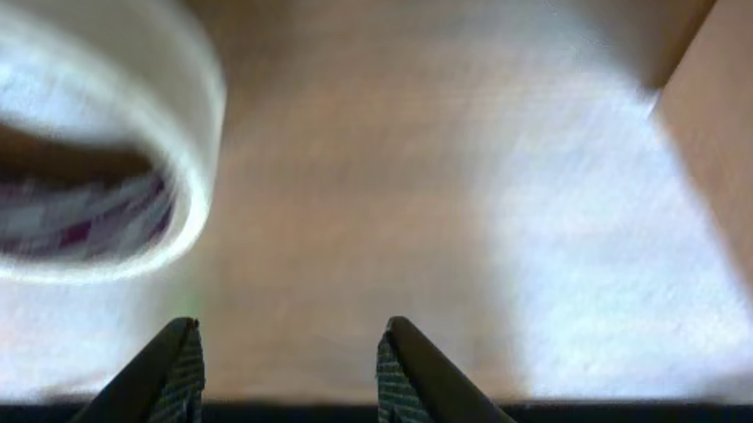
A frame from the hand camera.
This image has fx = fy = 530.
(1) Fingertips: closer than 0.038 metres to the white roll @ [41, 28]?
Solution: no
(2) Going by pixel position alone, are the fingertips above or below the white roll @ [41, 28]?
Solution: below
